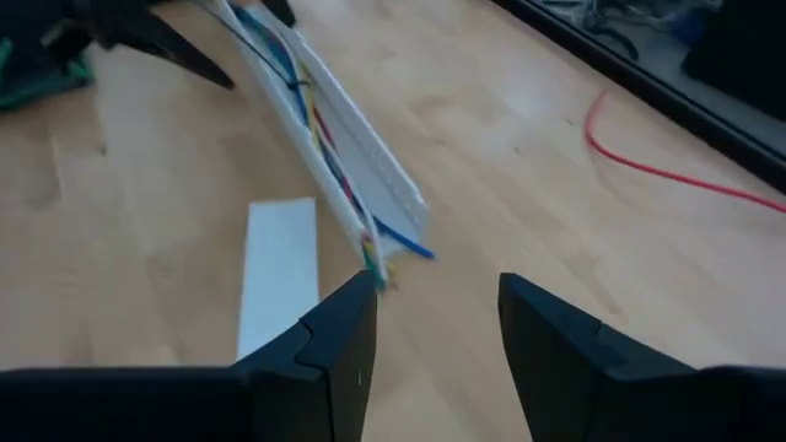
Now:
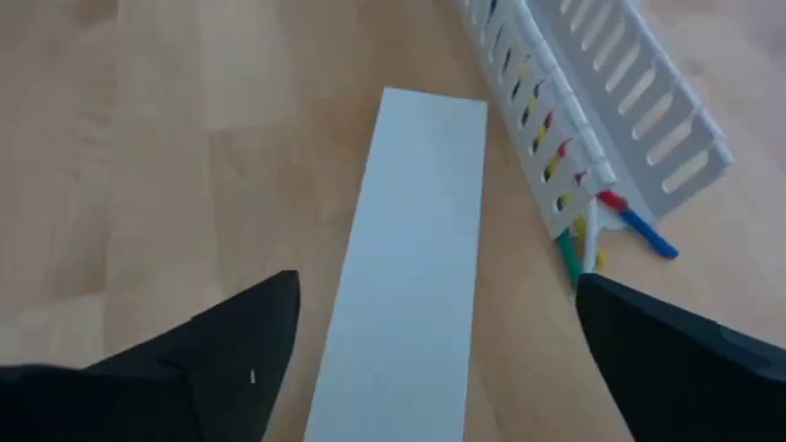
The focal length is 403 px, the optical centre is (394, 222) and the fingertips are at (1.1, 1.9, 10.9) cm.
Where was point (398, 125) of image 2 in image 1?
[262, 224]
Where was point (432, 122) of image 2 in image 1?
[283, 217]
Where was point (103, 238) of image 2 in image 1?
[88, 339]
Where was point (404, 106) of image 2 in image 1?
[264, 211]
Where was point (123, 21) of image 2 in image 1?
[67, 197]
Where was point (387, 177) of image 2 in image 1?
[260, 257]
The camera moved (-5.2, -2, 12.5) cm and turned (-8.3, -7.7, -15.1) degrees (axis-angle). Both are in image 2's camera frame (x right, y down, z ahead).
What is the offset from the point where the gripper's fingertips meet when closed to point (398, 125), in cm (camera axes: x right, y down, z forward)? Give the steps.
Same point in image 1: (262, 224)
Lens distortion: small
Corrected for the turn = (262, 224) rotated by (8.3, 7.7, 15.1) degrees = (329, 140)
Disparity in x = 329 - 398 = -69 px
Pixels from centre = 329 - 394 = -65 px
Depth = (focal length * move right - pixels from centre * move ahead) / disparity = (403 * (-5.2) - (-65) * 12.5) / (-69) = (-2095.6 - (-812.5)) / (-69) = -1283.1 / (-69) = 18.6 cm
Right of the camera = (x - centre x) * depth / focal length = (398 - 394) * 18.6 / 403 = 0.2 cm
Down from the camera = (y - centre y) * depth / focal length = (125 - 222) * 18.6 / 403 = -4.5 cm
Offset = (right, down, depth) - fingertips = (0.2, -4.5, 18.6) - (1.1, 1.9, 10.9) = (-0.9, -6.4, 7.7) cm
Between the fingers? no
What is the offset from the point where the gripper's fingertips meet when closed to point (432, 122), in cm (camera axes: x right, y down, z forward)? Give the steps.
Same point in image 1: (283, 217)
Lens distortion: small
Corrected for the turn = (283, 217) rotated by (8.3, 7.7, 15.1) degrees = (350, 138)
Disparity in x = 350 - 432 = -82 px
Pixels from centre = 350 - 394 = -44 px
Depth = (focal length * move right - pixels from centre * move ahead) / disparity = (403 * (-5.2) - (-44) * 12.5) / (-82) = (-2095.6 - (-550)) / (-82) = -1545.6 / (-82) = 18.8 cm
Right of the camera = (x - centre x) * depth / focal length = (432 - 394) * 18.8 / 403 = 1.8 cm
Down from the camera = (y - centre y) * depth / focal length = (122 - 222) * 18.8 / 403 = -4.7 cm
Offset = (right, down, depth) - fingertips = (1.8, -4.7, 18.8) - (1.1, 1.9, 10.9) = (0.7, -6.6, 7.9) cm
Between the fingers? no
